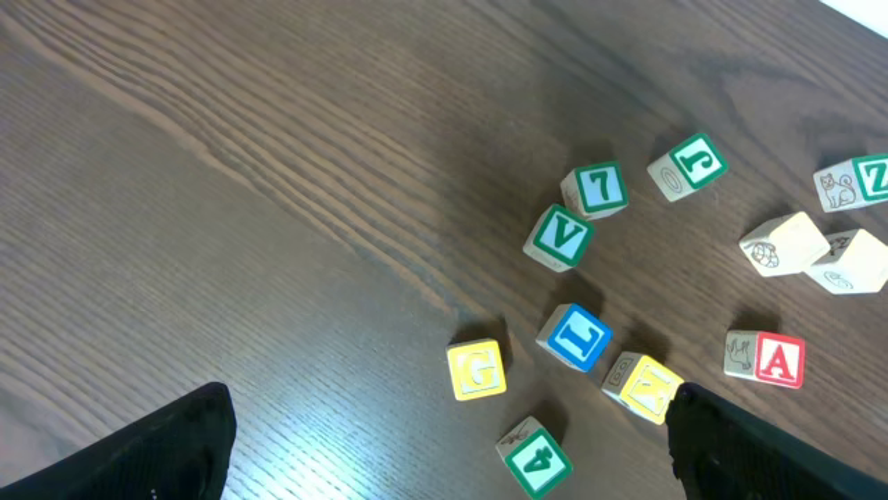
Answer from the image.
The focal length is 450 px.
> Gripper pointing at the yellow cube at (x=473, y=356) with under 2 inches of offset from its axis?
no
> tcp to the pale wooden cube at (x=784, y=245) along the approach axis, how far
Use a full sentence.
The forward distance from the fingertips along the approach axis to the pale wooden cube at (x=784, y=245) is 7.2 inches.
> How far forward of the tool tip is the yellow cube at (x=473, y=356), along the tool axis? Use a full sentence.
In the pointing direction, the distance still to close between the jaws and the yellow cube at (x=473, y=356) is 5.4 inches.
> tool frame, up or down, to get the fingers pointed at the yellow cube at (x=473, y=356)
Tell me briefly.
You'd move down.
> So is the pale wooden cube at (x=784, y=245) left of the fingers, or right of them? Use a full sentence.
Relative to the end effector, the pale wooden cube at (x=784, y=245) falls on the right.
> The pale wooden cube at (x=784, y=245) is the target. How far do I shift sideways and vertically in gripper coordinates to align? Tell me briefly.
You'd move 8.3 inches to the right and 1.9 inches down.
